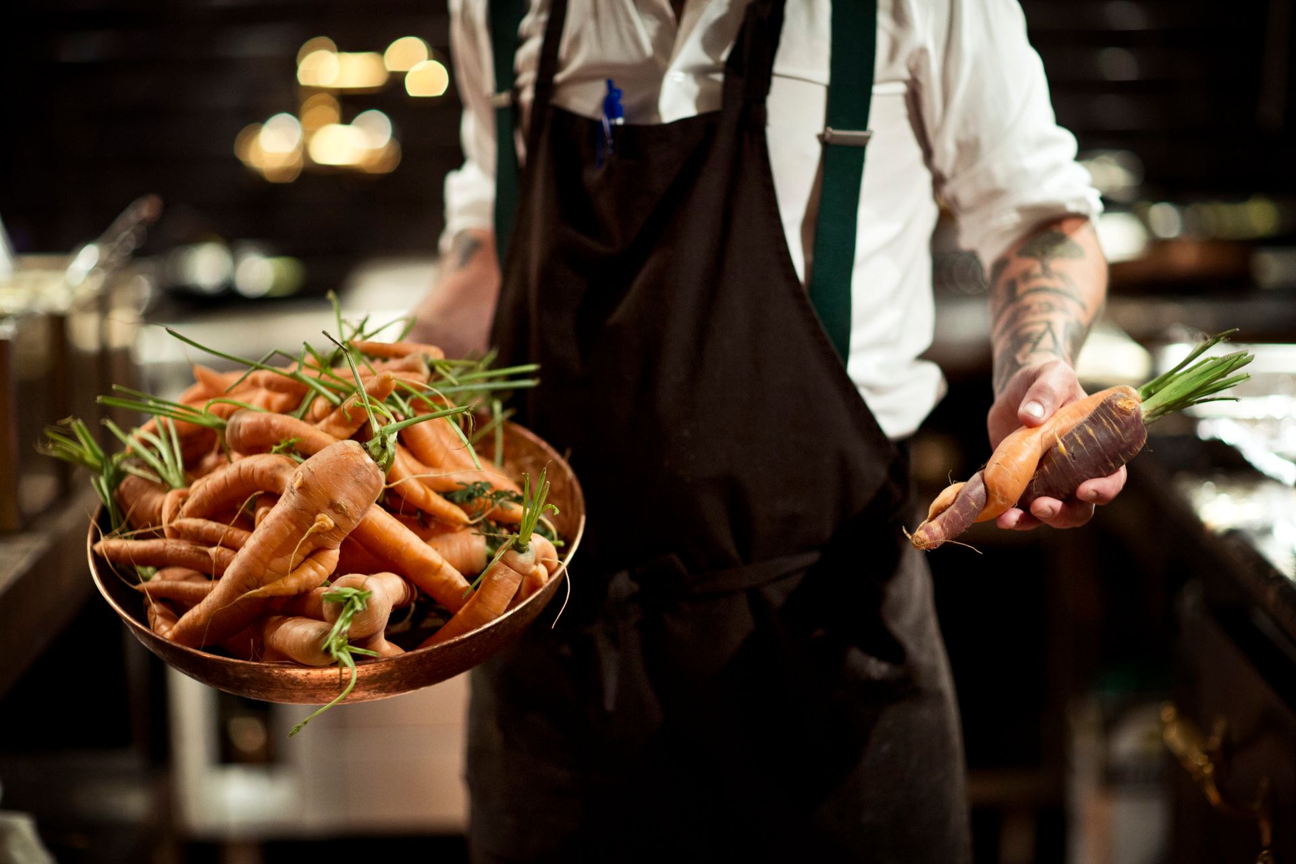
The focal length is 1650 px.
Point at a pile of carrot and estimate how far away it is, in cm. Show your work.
Pixel: (322, 503)
Edge pixels: (46, 448), (551, 507)
Span in pixels = sqrt((551 - 46)**2 + (507 - 448)**2) = 508 px
Real span ~ 35.9 cm
Depth = focal length * real span / span in pixels = 1650 * 35.9 / 508 = 116.6 cm
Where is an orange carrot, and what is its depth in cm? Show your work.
Pixel: (291, 542)
Edge pixels: (192, 645), (368, 456)
Span in pixels = sqrt((368 - 192)**2 + (645 - 456)**2) = 258 px
Real span ~ 17.0 cm
Depth = focal length * real span / span in pixels = 1650 * 17.0 / 258 = 108.7 cm
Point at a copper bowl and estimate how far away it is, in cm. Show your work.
Pixel: (370, 669)
Edge pixels: (171, 665), (580, 544)
Span in pixels = sqrt((580 - 171)**2 + (665 - 544)**2) = 427 px
Real span ~ 28.1 cm
Depth = focal length * real span / span in pixels = 1650 * 28.1 / 427 = 108.6 cm
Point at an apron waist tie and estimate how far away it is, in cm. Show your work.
Pixel: (664, 593)
Edge pixels: (599, 671), (817, 549)
Span in pixels = sqrt((817 - 599)**2 + (671 - 549)**2) = 250 px
Real span ~ 20.0 cm
Depth = focal length * real span / span in pixels = 1650 * 20.0 / 250 = 132.0 cm
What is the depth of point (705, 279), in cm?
127.9
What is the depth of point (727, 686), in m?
1.32
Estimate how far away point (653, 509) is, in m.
1.30
